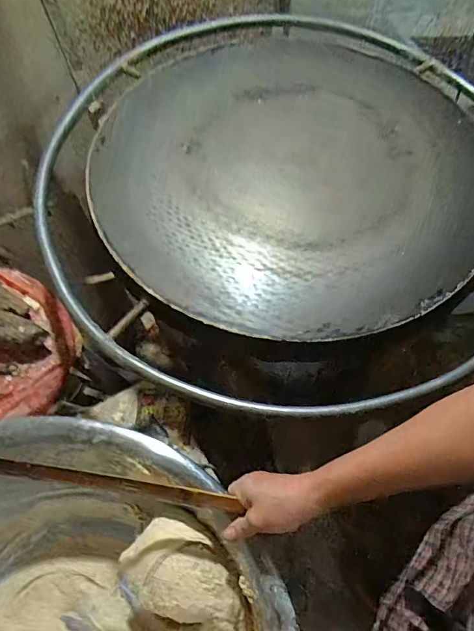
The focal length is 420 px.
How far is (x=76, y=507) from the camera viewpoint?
628 millimetres

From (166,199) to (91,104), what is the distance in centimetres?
36.2

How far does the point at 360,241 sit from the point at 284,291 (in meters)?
0.137

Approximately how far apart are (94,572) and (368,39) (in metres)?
1.107

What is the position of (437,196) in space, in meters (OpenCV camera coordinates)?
(0.317, -0.180, 0.644)

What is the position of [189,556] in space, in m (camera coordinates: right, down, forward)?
(-0.054, 0.285, 0.465)

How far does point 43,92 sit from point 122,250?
1.817ft

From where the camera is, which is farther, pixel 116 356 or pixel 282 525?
pixel 116 356

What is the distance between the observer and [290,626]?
0.386 metres

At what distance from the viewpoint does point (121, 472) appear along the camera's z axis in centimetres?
53.6

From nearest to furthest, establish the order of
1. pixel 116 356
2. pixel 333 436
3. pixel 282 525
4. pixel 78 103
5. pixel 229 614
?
pixel 282 525 < pixel 229 614 < pixel 116 356 < pixel 333 436 < pixel 78 103

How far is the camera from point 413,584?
636mm

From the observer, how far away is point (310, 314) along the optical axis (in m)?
0.548

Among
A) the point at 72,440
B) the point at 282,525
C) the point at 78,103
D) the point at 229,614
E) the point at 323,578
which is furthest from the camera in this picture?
the point at 323,578

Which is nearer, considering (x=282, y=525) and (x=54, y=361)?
(x=282, y=525)

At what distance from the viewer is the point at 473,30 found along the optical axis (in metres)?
0.934

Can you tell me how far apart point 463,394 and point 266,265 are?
1.046 feet

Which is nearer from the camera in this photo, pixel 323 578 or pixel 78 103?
pixel 78 103

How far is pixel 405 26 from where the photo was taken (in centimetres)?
96.8

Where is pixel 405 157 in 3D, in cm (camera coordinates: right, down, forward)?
(28.9, -26.0, 71.1)

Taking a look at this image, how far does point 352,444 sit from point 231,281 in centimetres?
34.0

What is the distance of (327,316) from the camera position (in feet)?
1.784

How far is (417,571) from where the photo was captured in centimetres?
65.2
